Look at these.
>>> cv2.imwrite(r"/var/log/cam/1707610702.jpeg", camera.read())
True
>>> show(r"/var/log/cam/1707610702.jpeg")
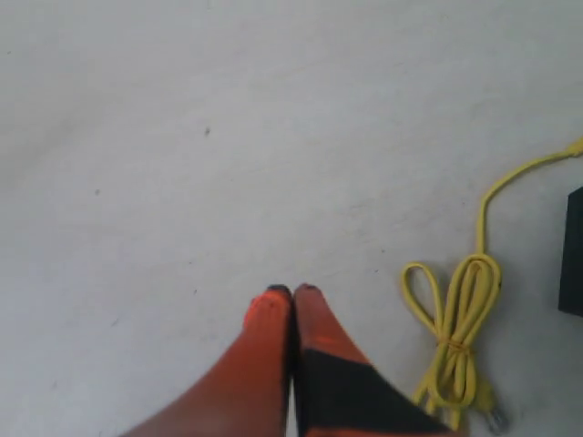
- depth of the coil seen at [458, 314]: 0.27 meters.
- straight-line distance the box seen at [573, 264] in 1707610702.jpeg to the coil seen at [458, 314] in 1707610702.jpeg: 0.08 meters.
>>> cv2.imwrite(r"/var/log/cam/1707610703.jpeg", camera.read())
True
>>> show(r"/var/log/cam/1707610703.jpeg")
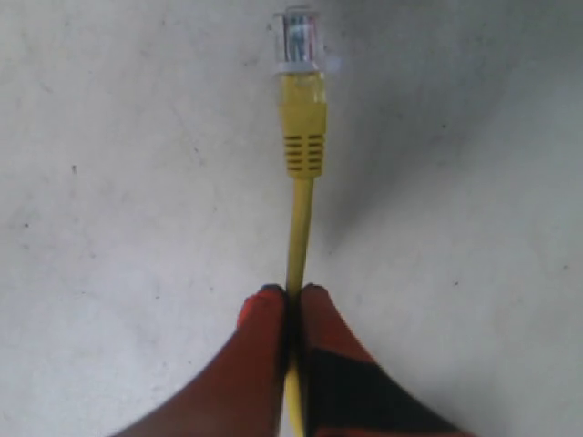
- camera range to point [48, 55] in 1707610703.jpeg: 0.14 meters.
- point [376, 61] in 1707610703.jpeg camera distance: 0.14 meters.
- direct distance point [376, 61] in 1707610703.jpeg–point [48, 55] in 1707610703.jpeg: 0.10 meters.
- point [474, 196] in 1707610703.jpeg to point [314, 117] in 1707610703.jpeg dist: 0.07 meters.
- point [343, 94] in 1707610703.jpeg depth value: 0.14 meters.
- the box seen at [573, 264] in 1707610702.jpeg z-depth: 0.28 meters.
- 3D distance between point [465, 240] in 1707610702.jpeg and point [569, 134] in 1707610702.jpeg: 0.12 meters.
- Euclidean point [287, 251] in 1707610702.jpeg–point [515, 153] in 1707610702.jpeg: 0.18 meters.
